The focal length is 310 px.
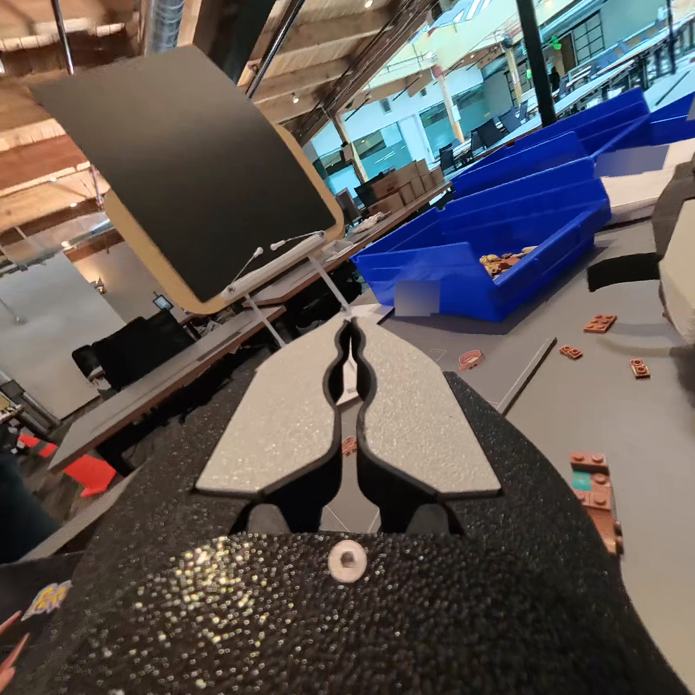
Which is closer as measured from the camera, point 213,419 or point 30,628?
point 213,419

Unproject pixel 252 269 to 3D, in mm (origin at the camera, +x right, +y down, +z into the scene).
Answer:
(-162, -132, 532)

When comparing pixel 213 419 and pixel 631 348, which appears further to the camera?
pixel 631 348

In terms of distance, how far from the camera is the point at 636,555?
0.465ft

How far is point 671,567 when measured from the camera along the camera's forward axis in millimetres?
133

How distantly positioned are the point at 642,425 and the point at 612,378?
0.151ft

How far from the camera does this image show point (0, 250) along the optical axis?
5047mm

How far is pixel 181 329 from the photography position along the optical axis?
2460 millimetres

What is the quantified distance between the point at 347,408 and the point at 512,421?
173 mm

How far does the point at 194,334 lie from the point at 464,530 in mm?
4424

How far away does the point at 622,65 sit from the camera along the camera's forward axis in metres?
3.78

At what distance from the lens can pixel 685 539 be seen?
138mm

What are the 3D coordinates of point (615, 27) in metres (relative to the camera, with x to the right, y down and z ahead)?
(3.626, -4.355, 4.218)

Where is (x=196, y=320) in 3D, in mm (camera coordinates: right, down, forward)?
(-1887, -341, 3923)

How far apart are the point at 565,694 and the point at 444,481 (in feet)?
0.10

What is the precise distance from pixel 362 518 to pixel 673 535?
0.15m

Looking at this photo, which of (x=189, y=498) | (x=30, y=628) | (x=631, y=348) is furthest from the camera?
(x=631, y=348)

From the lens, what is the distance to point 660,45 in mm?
3517

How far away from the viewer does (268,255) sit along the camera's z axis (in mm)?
543

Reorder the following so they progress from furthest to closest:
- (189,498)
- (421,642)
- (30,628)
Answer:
(30,628), (189,498), (421,642)

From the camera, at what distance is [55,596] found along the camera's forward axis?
0.642 ft

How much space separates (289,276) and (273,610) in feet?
7.78
